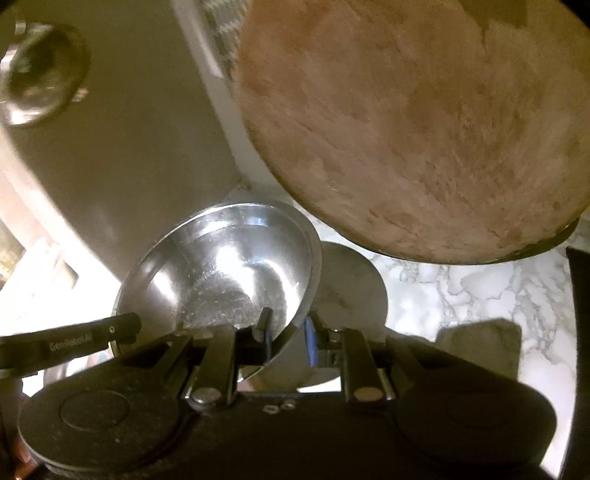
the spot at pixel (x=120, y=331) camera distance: 0.188 m
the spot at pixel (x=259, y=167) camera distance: 0.393 m
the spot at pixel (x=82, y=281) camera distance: 0.511 m
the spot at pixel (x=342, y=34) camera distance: 0.154 m
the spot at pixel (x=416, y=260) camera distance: 0.323 m
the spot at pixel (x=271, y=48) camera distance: 0.177 m
